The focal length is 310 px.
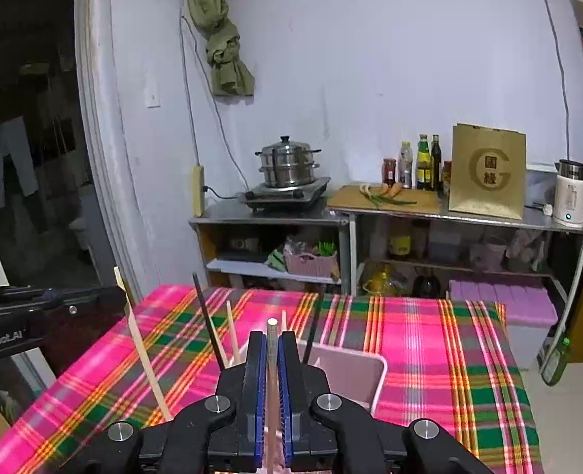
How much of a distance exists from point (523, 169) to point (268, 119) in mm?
1267

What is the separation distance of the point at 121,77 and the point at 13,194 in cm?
205.2

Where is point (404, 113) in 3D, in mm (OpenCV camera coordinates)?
(550, -598, 1359)

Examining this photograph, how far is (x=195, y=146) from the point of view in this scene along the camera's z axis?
4.603 ft

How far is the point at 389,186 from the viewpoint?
136.1 cm

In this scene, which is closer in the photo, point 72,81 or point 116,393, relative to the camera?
point 116,393

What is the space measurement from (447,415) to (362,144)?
136.4 centimetres

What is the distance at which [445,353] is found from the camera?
438 mm

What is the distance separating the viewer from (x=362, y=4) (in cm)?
121.4

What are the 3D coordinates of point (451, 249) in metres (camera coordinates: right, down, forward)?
(0.768, 0.046, 1.360)

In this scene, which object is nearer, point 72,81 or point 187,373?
point 187,373

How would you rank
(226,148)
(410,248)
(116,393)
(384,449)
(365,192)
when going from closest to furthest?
(384,449)
(116,393)
(365,192)
(410,248)
(226,148)

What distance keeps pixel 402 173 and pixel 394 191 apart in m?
0.26

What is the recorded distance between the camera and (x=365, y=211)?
3.670 ft

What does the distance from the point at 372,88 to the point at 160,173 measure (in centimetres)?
106.3

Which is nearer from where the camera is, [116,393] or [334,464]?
[334,464]

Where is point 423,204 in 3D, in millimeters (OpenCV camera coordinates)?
(512, -131, 1129)

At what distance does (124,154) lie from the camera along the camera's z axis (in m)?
1.08

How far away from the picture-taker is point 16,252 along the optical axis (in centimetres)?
204.3

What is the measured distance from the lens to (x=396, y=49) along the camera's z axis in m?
1.25

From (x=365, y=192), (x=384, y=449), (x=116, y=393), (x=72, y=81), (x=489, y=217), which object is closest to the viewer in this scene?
(x=384, y=449)

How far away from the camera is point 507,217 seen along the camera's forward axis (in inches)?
37.23

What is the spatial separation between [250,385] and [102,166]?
4.294 ft
